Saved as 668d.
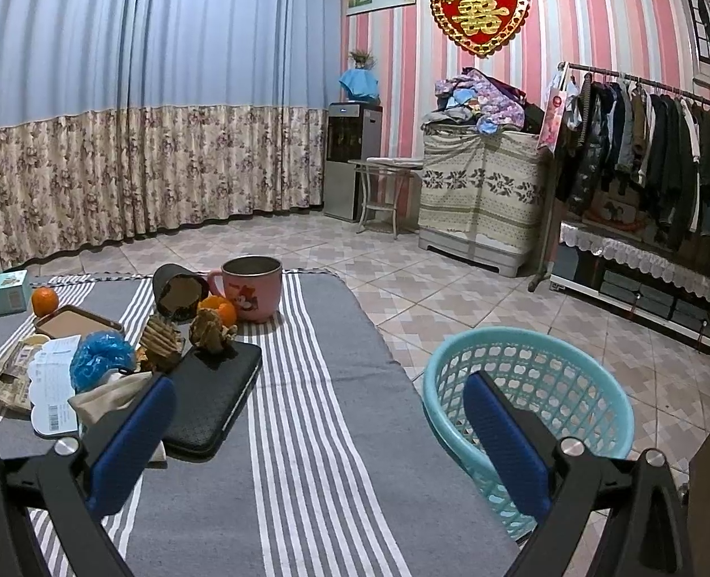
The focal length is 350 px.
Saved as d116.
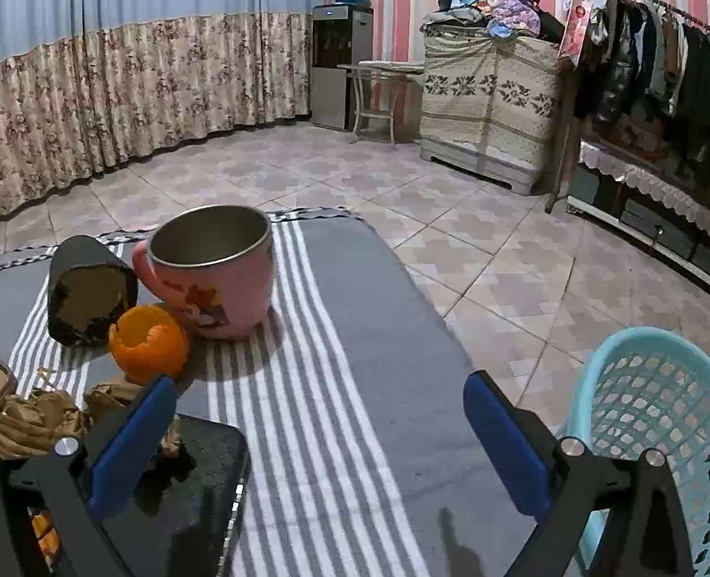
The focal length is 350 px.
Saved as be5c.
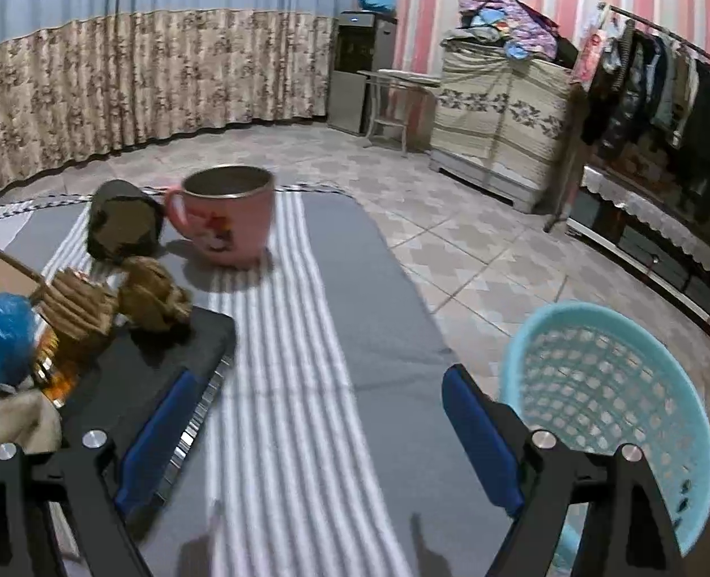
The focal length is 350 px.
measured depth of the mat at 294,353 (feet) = 0.7
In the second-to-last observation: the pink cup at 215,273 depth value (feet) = 0.6
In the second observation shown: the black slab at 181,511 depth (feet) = 0.4
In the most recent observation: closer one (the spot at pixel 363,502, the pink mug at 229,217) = spot at pixel 363,502
